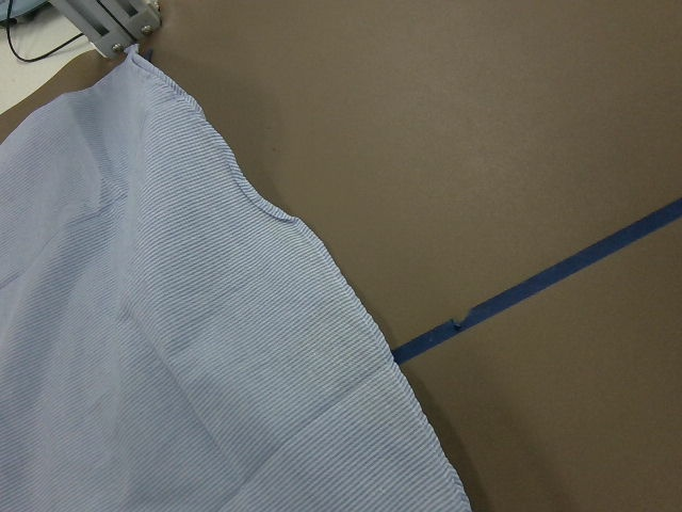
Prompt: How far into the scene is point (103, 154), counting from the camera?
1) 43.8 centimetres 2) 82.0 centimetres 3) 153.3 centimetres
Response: 1)

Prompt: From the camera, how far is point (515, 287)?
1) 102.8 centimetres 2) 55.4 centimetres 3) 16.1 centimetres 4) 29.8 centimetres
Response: 4)

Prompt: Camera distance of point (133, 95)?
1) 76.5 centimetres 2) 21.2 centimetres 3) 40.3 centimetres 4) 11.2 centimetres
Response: 3)

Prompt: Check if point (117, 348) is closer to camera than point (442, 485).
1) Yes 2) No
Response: 2)

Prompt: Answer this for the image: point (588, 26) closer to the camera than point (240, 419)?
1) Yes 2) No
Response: 2)

